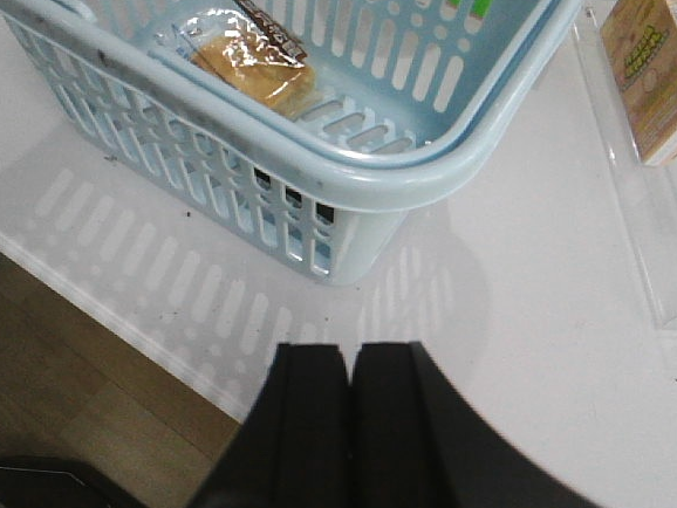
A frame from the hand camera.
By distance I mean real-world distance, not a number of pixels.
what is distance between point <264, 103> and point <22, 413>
97.0 centimeters
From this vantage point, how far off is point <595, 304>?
41.9 centimeters
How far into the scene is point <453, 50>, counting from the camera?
39.5 centimeters
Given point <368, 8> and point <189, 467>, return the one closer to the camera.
point <368, 8>
